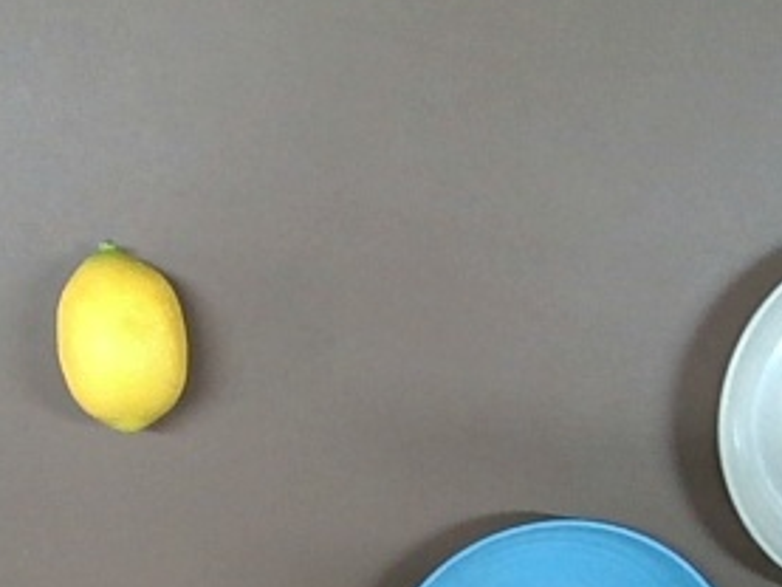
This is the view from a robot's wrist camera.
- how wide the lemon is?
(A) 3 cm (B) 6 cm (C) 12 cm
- B
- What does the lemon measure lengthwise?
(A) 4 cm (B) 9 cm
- B
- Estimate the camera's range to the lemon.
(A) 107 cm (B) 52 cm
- B
